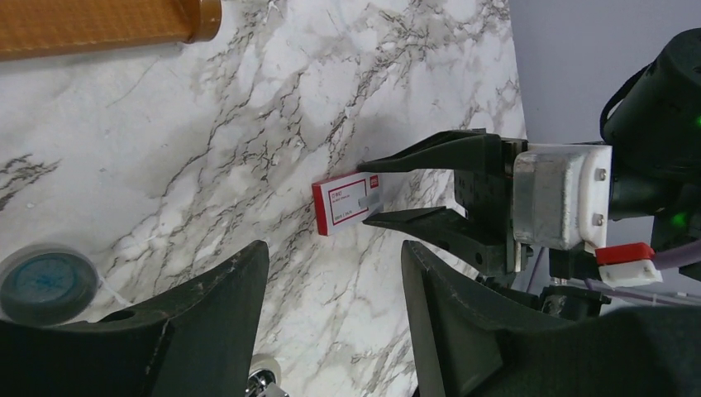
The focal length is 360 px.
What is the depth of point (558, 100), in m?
0.577
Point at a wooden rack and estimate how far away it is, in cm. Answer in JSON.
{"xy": [98, 24], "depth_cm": 13.9}
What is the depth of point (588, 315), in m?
0.427
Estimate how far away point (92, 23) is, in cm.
13.8
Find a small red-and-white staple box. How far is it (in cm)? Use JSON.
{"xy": [347, 203], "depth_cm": 28.0}
